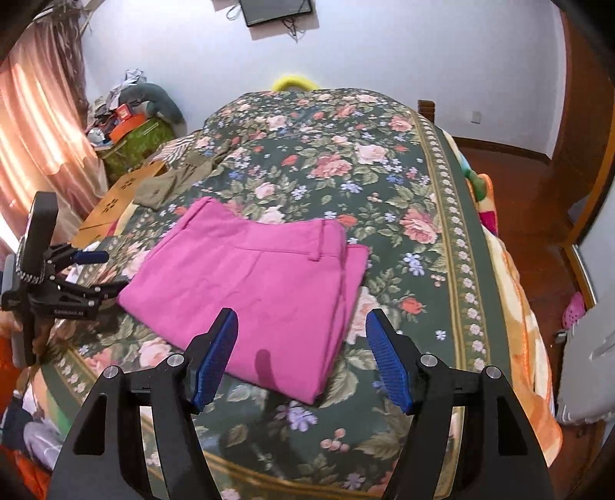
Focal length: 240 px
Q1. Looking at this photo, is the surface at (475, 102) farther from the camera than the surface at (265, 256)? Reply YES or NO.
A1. YES.

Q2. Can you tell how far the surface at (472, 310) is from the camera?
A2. Somewhere near 181 mm.

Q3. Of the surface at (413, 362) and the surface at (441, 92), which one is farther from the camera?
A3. The surface at (441, 92) is farther.

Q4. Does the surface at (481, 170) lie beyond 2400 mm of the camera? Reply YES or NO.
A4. NO.

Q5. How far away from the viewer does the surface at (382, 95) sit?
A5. It's about 498 mm away.

